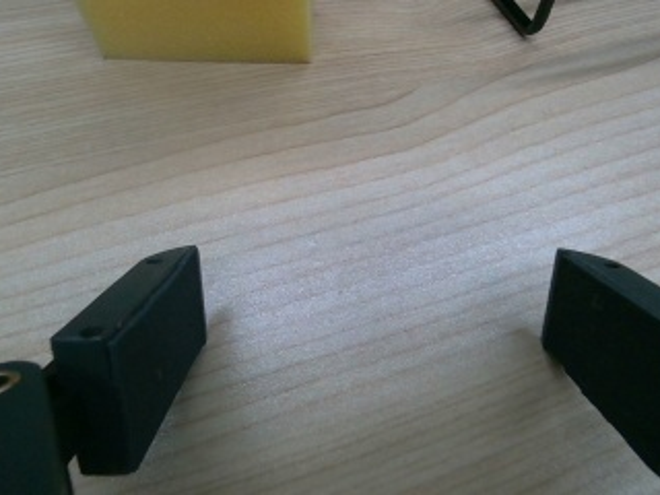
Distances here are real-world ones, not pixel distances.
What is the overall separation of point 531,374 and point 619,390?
0.029 metres

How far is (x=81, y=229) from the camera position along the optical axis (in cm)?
11.7

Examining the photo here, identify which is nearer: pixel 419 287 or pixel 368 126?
pixel 419 287

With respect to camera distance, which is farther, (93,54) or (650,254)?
(93,54)

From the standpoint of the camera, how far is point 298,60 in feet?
0.477

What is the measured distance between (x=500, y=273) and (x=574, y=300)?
1.18 inches

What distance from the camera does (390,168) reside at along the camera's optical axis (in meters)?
0.127

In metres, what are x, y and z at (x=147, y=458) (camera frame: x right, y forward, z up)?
(-0.038, 0.093, -0.044)

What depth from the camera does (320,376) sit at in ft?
0.329

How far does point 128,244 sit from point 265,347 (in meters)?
0.045

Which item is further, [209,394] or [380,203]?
[380,203]

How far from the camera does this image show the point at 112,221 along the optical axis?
0.118m

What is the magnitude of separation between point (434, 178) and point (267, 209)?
4.7cm

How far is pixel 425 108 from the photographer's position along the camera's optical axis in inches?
5.43

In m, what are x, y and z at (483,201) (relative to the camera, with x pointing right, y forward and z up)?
(0.042, 0.122, 0.013)

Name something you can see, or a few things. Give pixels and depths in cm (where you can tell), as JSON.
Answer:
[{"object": "black wire rack", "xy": [524, 17]}, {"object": "yellow sponge", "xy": [199, 29], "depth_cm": 13.6}]

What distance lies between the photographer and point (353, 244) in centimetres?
11.5

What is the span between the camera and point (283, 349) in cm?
10.3
